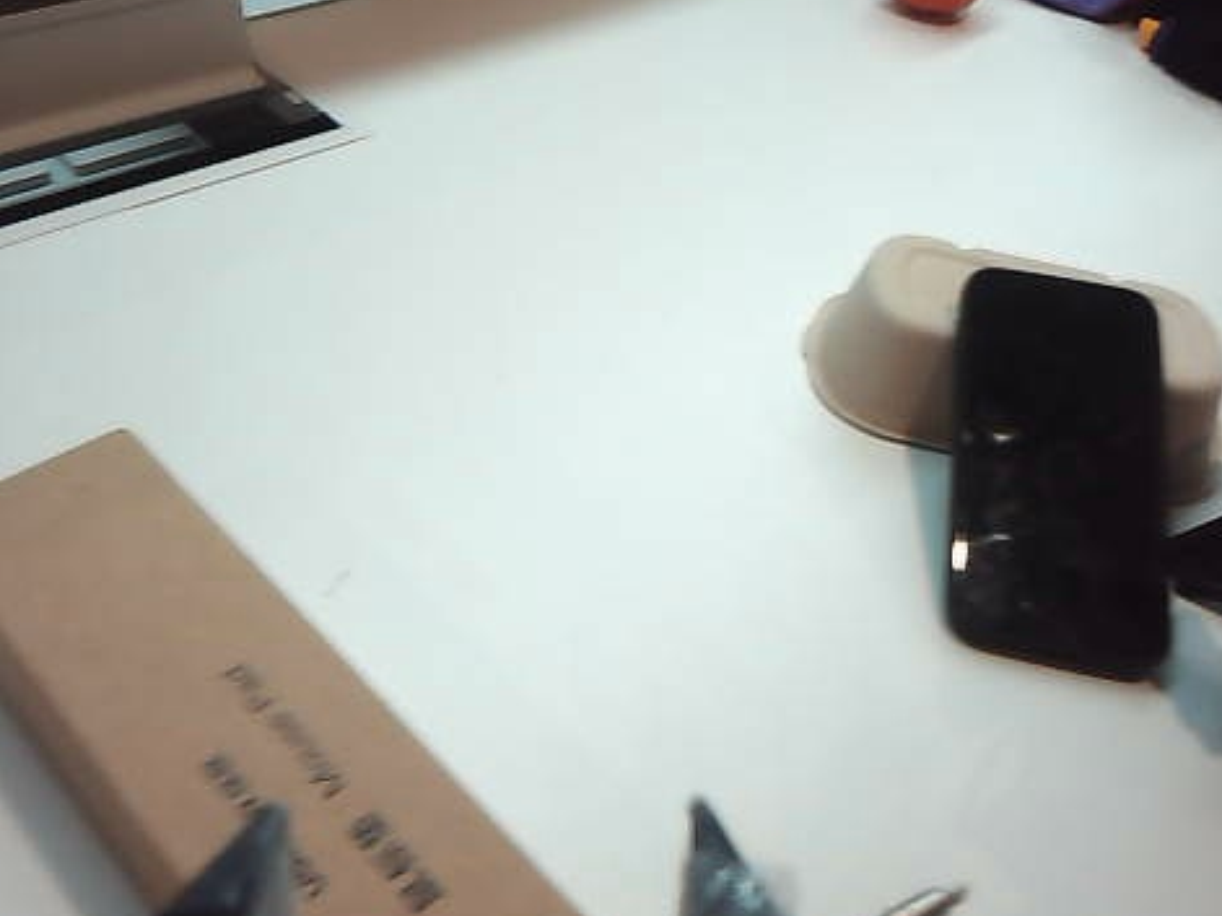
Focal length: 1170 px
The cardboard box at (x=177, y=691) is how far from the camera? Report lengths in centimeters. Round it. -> 31 centimeters
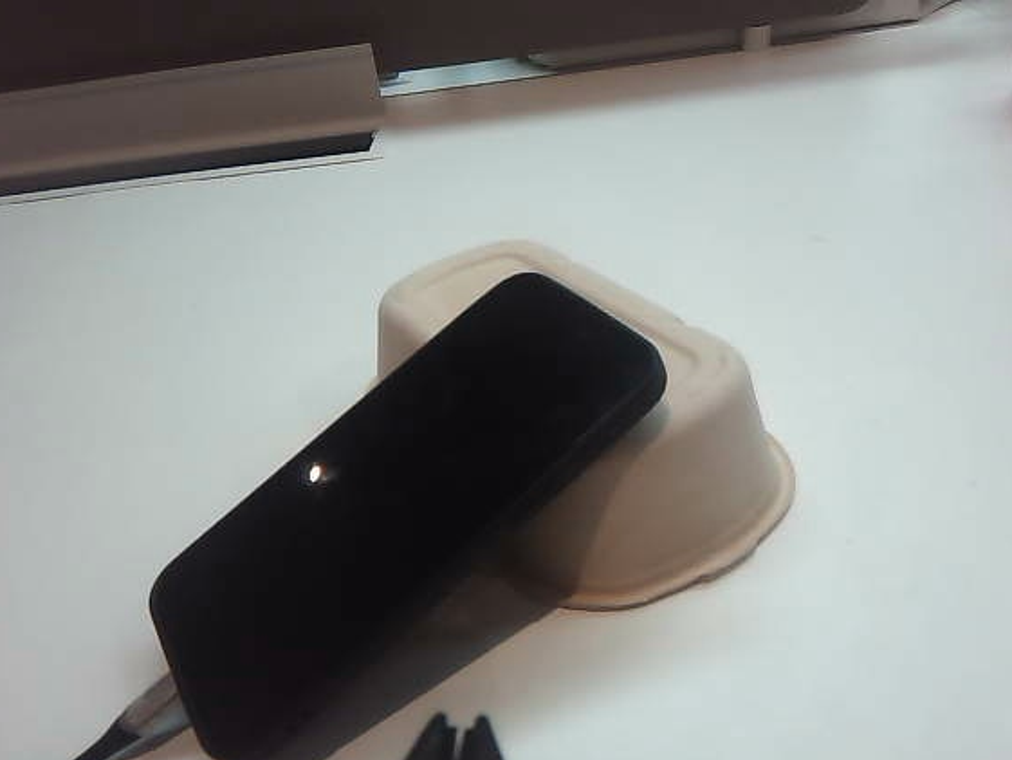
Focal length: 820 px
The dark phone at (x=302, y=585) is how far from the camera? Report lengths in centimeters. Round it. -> 24 centimeters
